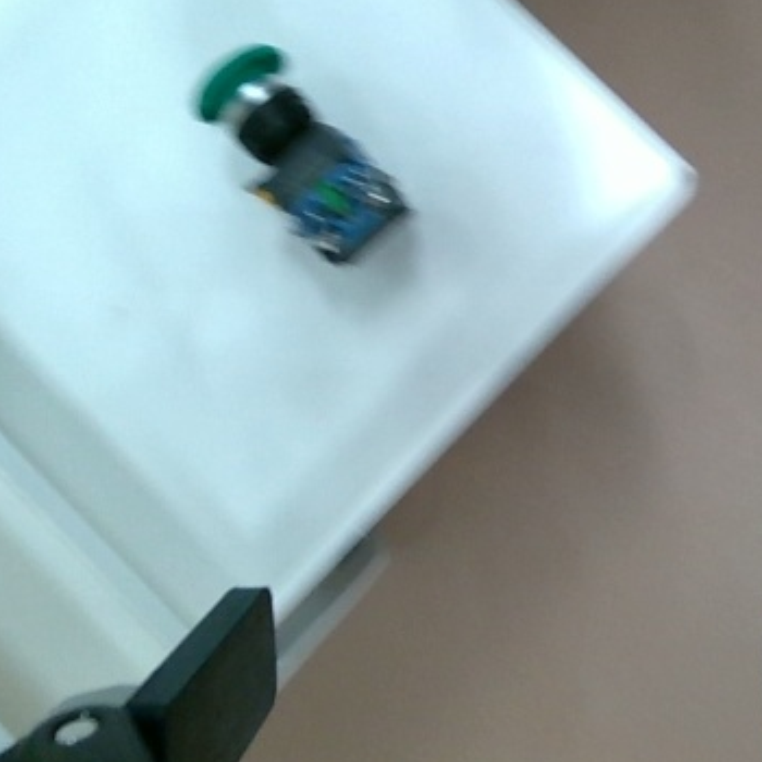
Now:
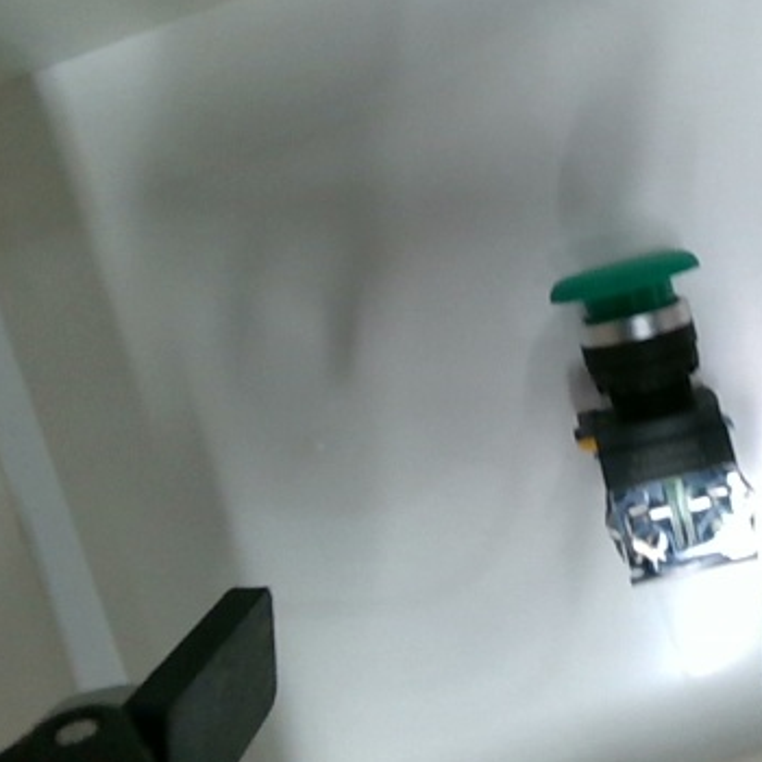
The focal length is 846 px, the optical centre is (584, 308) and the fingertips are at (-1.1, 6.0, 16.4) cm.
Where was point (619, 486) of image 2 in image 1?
[292, 207]
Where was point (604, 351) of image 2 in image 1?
[243, 129]
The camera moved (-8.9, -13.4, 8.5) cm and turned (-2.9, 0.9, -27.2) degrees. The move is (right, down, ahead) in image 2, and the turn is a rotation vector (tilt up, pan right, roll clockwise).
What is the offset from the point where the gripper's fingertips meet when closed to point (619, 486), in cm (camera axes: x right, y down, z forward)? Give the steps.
In image 1: (292, 207)
Lens distortion: small
Corrected for the turn = (292, 207) rotated by (2.9, -0.9, 27.2) degrees = (364, 36)
Disparity in y = 36 - 486 = -450 px
Pixels from centre = 36 - 308 = -272 px
Depth = (focal length * move down - pixels from centre * move ahead) / disparity = (846 * (-13.4) - (-272) * 8.5) / (-450) = (-11336.4 - (-2312)) / (-450) = -9024.4 / (-450) = 20.1 cm
Right of the camera = (x - centre x) * depth / focal length = (619 - 584) * 20.1 / 846 = 0.8 cm
Down from the camera = (y - centre y) * depth / focal length = (486 - 308) * 20.1 / 846 = 4.2 cm
From the fingertips = (right, down, depth) - fingertips = (0.8, 4.2, 20.1) - (-1.1, 6.0, 16.4) = (1.9, -1.8, 3.7) cm
Between the fingers? no
